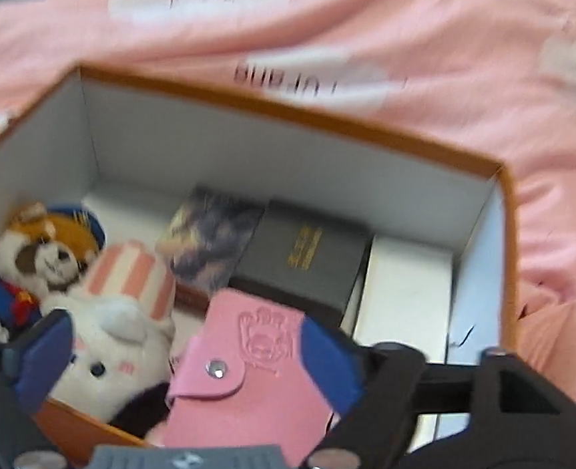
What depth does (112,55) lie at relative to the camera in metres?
0.45

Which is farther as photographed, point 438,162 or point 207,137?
point 207,137

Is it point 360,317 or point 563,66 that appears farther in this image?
point 563,66

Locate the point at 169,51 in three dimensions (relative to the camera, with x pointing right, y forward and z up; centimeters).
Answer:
(-11.2, 45.7, 17.9)

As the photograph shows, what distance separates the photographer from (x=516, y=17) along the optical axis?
0.48 metres

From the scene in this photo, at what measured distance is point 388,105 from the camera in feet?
1.41

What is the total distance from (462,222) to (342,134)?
9.9cm

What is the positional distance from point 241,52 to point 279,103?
0.689ft

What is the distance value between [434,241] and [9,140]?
0.28 m

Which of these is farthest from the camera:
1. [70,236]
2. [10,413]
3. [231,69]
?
[231,69]

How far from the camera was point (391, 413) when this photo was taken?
74 mm

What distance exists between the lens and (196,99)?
308 millimetres

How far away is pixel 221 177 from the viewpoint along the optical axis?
0.35 meters

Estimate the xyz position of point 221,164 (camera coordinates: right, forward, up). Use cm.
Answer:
(-4.6, 34.2, 4.9)

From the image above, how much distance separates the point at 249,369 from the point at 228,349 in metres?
0.01

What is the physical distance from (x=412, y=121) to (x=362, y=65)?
8.1cm

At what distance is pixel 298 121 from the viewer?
30.0 centimetres

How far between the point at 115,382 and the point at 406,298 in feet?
0.60

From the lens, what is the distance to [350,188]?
0.33 metres

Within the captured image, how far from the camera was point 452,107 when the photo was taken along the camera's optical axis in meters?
0.42

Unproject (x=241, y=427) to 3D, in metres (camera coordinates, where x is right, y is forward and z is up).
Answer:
(-0.018, 0.211, -0.086)

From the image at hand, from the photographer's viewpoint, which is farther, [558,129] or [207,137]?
[558,129]

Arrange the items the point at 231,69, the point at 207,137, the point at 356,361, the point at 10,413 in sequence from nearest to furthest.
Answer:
the point at 10,413, the point at 356,361, the point at 207,137, the point at 231,69
